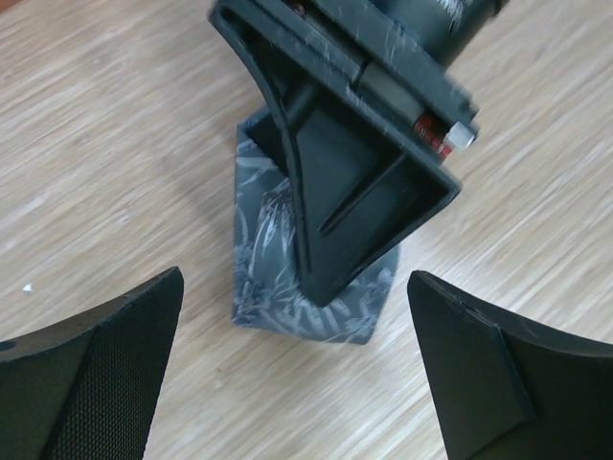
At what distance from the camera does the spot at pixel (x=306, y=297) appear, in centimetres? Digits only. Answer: 16.7
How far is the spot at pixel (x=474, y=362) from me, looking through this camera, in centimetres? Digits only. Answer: 9.5
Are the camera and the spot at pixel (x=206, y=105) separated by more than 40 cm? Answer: No.
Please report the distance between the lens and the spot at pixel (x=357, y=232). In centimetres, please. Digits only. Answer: 15.2
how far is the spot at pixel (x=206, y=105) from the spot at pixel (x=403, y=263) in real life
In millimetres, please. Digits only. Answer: 153
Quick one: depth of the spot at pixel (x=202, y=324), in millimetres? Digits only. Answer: 208
